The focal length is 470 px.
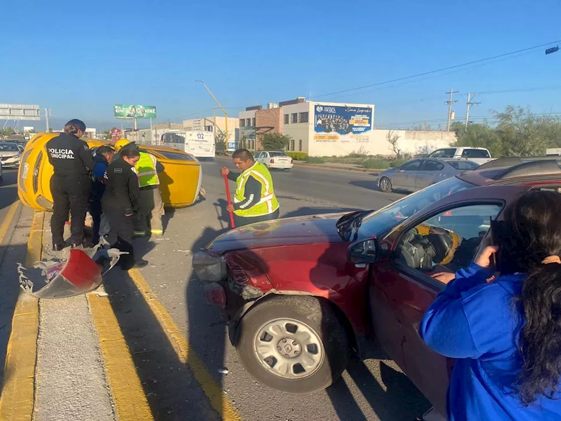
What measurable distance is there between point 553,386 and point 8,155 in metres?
26.8

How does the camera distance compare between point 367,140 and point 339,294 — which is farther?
point 367,140

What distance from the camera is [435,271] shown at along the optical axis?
2757 millimetres

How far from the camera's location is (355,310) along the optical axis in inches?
125

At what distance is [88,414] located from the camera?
288 centimetres

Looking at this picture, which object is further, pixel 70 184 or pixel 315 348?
pixel 70 184

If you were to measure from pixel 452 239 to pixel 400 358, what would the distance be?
937mm

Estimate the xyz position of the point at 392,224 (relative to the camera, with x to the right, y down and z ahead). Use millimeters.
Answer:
(846, 105, 3520)

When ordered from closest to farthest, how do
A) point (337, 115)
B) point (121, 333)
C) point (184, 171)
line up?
point (121, 333) < point (184, 171) < point (337, 115)

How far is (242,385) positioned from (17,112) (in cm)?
6187

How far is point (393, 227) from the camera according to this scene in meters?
3.24

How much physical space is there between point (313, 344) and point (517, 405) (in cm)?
188

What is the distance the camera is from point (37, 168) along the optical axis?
28.8ft

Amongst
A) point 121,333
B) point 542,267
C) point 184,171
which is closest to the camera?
point 542,267

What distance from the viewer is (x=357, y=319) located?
10.5 ft

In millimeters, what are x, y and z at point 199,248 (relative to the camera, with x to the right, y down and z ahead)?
(-1311, 610, 7663)

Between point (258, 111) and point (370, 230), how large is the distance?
65671 millimetres

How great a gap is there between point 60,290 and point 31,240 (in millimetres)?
3517

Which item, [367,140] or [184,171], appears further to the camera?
[367,140]

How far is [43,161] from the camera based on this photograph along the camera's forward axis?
346 inches

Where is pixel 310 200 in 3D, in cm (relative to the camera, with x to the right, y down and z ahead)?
(90, -31, 1414)

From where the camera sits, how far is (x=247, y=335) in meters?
3.29

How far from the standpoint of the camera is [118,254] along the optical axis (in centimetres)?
563
